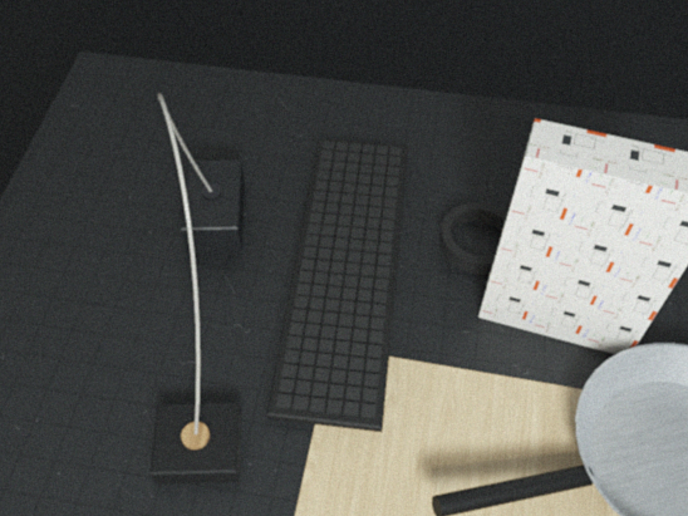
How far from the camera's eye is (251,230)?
104.1cm

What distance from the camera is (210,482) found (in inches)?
32.87

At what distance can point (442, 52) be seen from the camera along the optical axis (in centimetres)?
252.4

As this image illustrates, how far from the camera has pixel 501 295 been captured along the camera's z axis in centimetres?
91.6

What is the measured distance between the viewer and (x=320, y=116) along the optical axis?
1.170 metres

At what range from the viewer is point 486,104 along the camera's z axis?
1189 millimetres

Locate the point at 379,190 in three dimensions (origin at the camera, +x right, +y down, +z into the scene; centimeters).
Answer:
(4.8, -9.2, 106.0)

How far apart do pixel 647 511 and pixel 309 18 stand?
2135 mm

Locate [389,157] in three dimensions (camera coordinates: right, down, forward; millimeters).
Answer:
(64, -140, 1095)

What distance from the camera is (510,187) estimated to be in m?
1.091

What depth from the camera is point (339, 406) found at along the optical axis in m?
0.871

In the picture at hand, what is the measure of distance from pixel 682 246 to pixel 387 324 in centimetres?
33.8

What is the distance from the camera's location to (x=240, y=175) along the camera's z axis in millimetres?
1028

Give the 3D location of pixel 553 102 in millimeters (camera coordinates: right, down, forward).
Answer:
(634, -473, 2392)
